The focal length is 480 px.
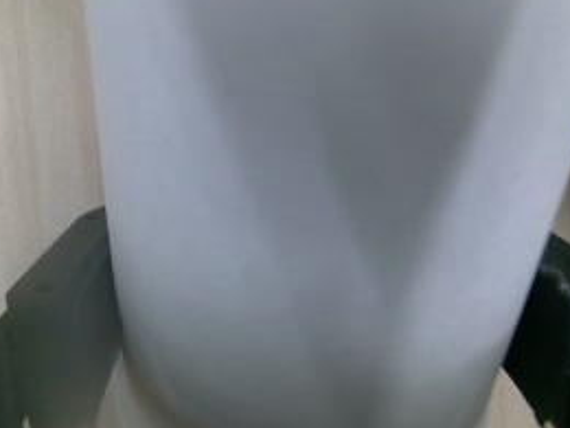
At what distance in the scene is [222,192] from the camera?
0.052 metres

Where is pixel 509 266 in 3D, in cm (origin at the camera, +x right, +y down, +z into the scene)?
(2.8, 0.7, 6.1)

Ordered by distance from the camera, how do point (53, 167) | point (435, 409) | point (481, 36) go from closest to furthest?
point (481, 36) < point (435, 409) < point (53, 167)

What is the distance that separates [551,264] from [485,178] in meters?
0.028

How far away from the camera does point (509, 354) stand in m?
0.082

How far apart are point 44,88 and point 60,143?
0.019 metres

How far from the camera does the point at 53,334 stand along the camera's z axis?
0.060m

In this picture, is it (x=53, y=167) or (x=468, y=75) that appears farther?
(x=53, y=167)

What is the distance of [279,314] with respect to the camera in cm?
5.7

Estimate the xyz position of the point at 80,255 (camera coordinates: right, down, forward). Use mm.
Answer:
(-31, 6, 70)

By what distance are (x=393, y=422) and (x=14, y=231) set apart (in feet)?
0.433

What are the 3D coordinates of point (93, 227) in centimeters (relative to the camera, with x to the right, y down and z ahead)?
(-3.2, 0.2, 7.8)

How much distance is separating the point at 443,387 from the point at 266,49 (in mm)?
50

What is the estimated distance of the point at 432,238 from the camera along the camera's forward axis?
0.054m

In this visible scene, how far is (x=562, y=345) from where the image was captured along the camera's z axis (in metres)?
0.068

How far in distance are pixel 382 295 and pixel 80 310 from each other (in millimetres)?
40

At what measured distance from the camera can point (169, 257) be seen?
0.190ft

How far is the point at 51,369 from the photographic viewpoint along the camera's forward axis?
6.1cm

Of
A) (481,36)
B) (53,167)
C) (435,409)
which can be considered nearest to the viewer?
(481,36)

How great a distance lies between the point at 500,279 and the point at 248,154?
0.036 meters

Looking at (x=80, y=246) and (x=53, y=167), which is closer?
(x=80, y=246)

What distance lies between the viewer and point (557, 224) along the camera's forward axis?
16.4 cm
